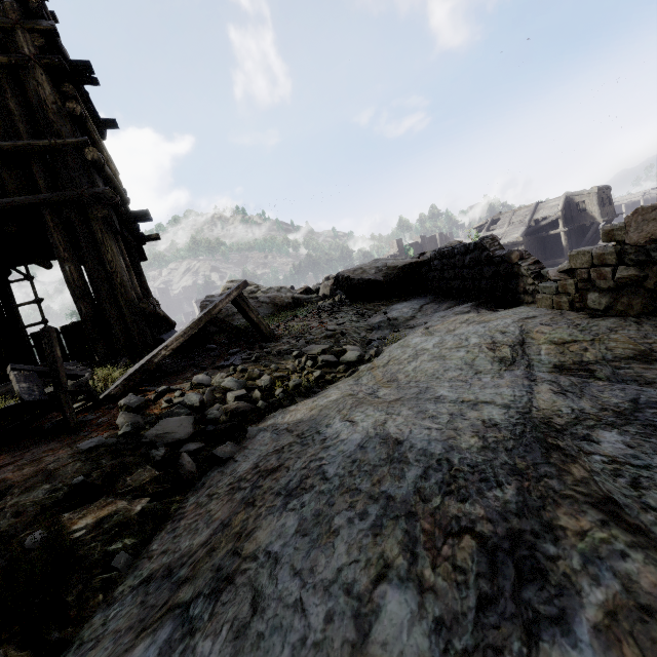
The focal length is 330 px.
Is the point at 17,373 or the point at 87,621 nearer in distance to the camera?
the point at 87,621

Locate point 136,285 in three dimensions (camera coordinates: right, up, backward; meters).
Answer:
(-3.73, 0.83, -6.37)

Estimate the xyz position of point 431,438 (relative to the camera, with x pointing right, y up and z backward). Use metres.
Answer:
(0.42, -0.45, -1.35)

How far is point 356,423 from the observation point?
174 cm

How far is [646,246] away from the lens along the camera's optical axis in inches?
79.7

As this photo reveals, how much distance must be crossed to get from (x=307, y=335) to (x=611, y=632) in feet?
13.5

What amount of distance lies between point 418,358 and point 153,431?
1.96 meters

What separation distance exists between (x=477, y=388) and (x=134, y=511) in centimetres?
179

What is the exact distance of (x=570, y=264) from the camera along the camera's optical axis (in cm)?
263

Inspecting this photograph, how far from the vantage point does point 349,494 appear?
118 cm

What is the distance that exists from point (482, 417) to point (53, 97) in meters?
7.81

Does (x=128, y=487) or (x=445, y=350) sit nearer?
(x=128, y=487)

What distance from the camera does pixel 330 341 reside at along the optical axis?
13.7 ft

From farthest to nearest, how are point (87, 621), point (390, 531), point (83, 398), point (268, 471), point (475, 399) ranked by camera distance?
point (83, 398), point (475, 399), point (268, 471), point (87, 621), point (390, 531)

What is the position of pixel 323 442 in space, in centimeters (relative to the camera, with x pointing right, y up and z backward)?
(-2, -58, -165)

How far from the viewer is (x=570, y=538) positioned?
0.74 metres

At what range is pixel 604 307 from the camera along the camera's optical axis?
2469 mm

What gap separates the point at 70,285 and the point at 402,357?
225 inches

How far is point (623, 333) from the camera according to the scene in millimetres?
1954

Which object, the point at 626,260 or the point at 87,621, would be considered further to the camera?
the point at 626,260

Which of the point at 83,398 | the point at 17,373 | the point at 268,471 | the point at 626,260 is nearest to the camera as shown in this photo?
the point at 268,471

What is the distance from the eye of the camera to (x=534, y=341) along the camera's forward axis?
2.21m

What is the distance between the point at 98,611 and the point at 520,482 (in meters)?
1.36
